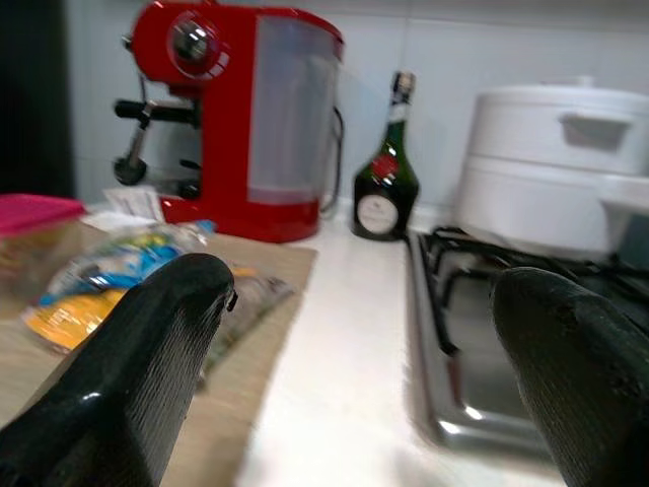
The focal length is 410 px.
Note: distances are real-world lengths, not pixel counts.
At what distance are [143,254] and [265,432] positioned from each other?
15.5 cm

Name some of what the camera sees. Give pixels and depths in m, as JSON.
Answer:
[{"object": "packets", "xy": [112, 279], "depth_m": 0.271}]

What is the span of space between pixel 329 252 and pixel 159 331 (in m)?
0.454

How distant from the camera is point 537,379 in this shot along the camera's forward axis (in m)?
0.082

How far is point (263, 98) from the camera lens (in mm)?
478

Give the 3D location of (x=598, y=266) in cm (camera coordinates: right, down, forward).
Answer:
(29.8, 3.0, 44.3)

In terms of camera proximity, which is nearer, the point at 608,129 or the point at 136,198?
the point at 608,129

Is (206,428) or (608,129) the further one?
(608,129)

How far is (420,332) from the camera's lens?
30.4cm

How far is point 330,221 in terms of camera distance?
671mm

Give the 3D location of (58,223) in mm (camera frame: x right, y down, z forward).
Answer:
(-192, -11, 296)

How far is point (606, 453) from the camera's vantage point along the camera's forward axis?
6.4 centimetres

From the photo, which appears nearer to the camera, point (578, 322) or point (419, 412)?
point (578, 322)

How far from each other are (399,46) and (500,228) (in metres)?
0.347

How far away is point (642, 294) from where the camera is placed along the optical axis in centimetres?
40.4

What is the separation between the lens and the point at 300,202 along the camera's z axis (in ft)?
1.755

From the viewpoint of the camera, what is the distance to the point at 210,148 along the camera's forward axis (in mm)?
501

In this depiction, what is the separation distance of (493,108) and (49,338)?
452 mm
